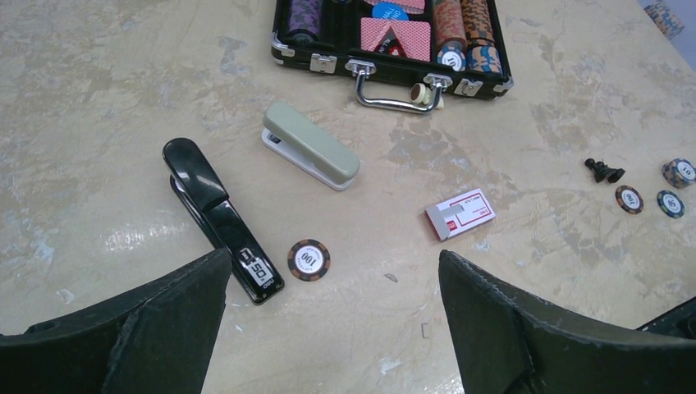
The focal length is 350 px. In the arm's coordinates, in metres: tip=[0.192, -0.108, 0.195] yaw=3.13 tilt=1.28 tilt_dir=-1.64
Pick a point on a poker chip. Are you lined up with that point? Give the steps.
Poker chip: at (308, 254)
Going straight down, the gripper lands at: (301, 313)
Offset right in the image ≈ 0.002 m
Offset up in the image ≈ 0.053 m
Image right, in the arm's axes = (cos(yaw), sin(yaw)) = (cos(3.13), sin(3.13)) = (-1.000, 0.012)
Image up, in the arm's axes = (-sin(yaw), cos(yaw)) = (-0.012, -1.000)
Move = offset right × image right + offset up × image up = 0.002 × (-1.000, 0.012) + 0.053 × (-0.012, -1.000) = (-0.003, -0.053) m
Target = tip + move = (0.192, -0.108) + (-0.003, -0.053) = (0.189, -0.161) m
Length of the move = √((-0.003)² + (-0.053)²) = 0.053 m
Lined up (within 0.02 m)? 0.053 ≥ 0.02, so no
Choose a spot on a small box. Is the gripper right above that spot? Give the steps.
Small box: at (462, 213)
Going straight down, the gripper lands at: (301, 313)
Offset right in the image ≈ 0.163 m
Offset up in the image ≈ 0.105 m
Image right, in the arm's axes = (cos(yaw), sin(yaw)) = (cos(3.13), sin(3.13)) = (-1.000, 0.012)
Image up, in the arm's axes = (-sin(yaw), cos(yaw)) = (-0.012, -1.000)
Move = offset right × image right + offset up × image up = 0.163 × (-1.000, 0.012) + 0.105 × (-0.012, -1.000) = (-0.164, -0.103) m
Target = tip + move = (0.192, -0.108) + (-0.164, -0.103) = (0.028, -0.211) m
Length of the move = √((-0.164)² + (-0.103)²) = 0.194 m
Lined up (within 0.02 m)? 0.194 ≥ 0.02, so no
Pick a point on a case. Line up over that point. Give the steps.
Case: at (331, 55)
Going straight down, the gripper lands at: (301, 313)
Offset right in the image ≈ 0.013 m
Offset up in the image ≈ 0.270 m
Image right, in the arm's axes = (cos(yaw), sin(yaw)) = (cos(3.13), sin(3.13)) = (-1.000, 0.012)
Image up, in the arm's axes = (-sin(yaw), cos(yaw)) = (-0.012, -1.000)
Move = offset right × image right + offset up × image up = 0.013 × (-1.000, 0.012) + 0.270 × (-0.012, -1.000) = (-0.016, -0.270) m
Target = tip + move = (0.192, -0.108) + (-0.016, -0.270) = (0.176, -0.378) m
Length of the move = √((-0.016)² + (-0.270)²) = 0.270 m
Lined up already (within 0.02 m)? 0.270 ≥ 0.02, so no
